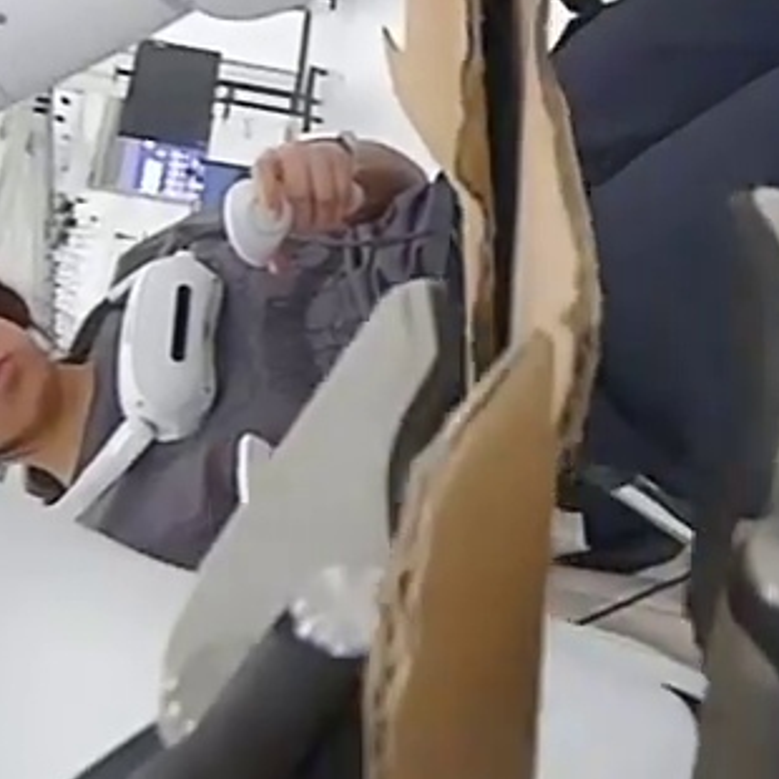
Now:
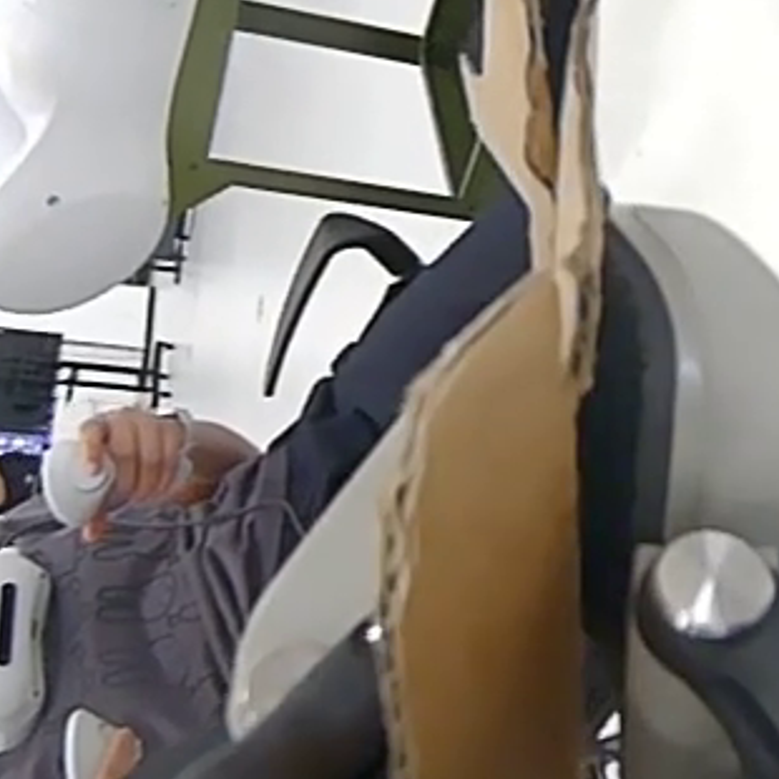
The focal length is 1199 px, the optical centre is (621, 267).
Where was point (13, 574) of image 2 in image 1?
[188, 277]
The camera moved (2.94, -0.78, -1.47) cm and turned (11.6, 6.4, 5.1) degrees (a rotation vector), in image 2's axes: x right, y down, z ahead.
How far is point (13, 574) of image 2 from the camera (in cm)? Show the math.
In image 1: (188, 277)
Lens distortion: too large to triangulate
Depth: about 94.8 cm
